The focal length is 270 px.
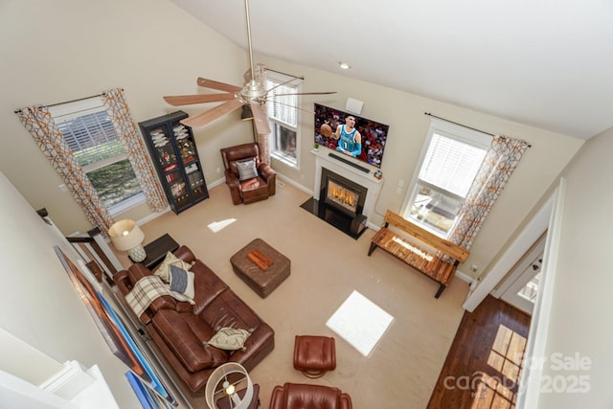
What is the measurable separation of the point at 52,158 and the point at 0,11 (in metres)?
1.75

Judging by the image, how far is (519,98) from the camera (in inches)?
102

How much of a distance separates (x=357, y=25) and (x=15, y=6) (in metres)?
3.97

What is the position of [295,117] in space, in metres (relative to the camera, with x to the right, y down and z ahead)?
(-0.23, -1.82, 5.71)

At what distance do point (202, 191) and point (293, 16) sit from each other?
4.20 m

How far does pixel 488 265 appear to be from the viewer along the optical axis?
4.40m

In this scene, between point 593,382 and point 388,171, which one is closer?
point 593,382

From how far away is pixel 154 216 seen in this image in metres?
5.64

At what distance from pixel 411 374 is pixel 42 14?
6.52m

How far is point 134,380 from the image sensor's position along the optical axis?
4.70 ft

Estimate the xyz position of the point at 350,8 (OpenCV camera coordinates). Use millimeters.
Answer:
(361, -1628, 2264)

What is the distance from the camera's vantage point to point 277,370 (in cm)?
360

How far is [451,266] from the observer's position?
4496 millimetres

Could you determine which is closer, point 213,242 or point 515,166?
point 515,166

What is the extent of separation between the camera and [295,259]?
196 inches

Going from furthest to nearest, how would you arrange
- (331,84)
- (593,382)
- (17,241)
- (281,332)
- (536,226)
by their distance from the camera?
(331,84), (281,332), (536,226), (17,241), (593,382)

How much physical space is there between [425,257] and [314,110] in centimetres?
329

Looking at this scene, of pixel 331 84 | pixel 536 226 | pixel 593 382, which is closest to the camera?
pixel 593 382

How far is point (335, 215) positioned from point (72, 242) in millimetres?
4365

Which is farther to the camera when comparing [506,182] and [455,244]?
[455,244]

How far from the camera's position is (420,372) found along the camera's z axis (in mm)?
3654

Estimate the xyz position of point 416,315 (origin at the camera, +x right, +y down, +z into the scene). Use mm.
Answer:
(1704, 1727, 4242)

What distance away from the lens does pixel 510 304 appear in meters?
4.43
